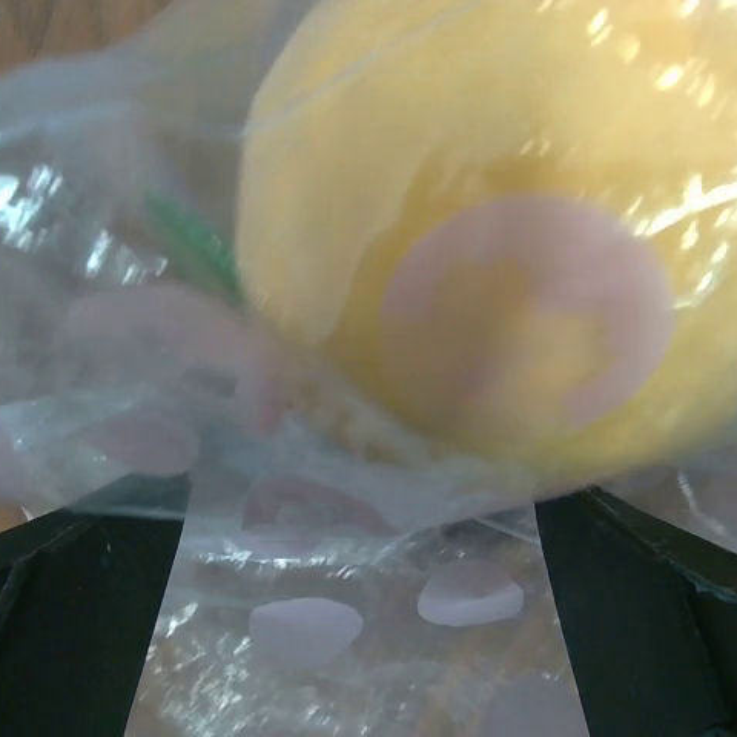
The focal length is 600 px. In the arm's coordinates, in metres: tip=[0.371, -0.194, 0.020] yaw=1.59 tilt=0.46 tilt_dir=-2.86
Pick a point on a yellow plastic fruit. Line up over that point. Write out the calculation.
Yellow plastic fruit: at (544, 218)
Where the gripper would land: (365, 451)
Gap right in the picture ≈ 0.036 m
Gap up in the picture ≈ 0.064 m
Picture right, in the arm's axes = (cos(yaw), sin(yaw)) = (cos(1.59), sin(1.59)) = (-0.019, 1.000)
Picture up, in the arm's axes = (-sin(yaw), cos(yaw)) = (-1.000, -0.019)
Move = gap right × picture right + gap up × picture up = 0.036 × (-0.019, 1.000) + 0.064 × (-1.000, -0.019) = (-0.065, 0.035) m
Goal = tip + move = (0.371, -0.194) + (-0.065, 0.035) = (0.306, -0.159) m
Length of the move = √((-0.065)² + 0.035²) = 0.074 m
Already lined up (within 0.02 m)? 0.074 ≥ 0.02, so no
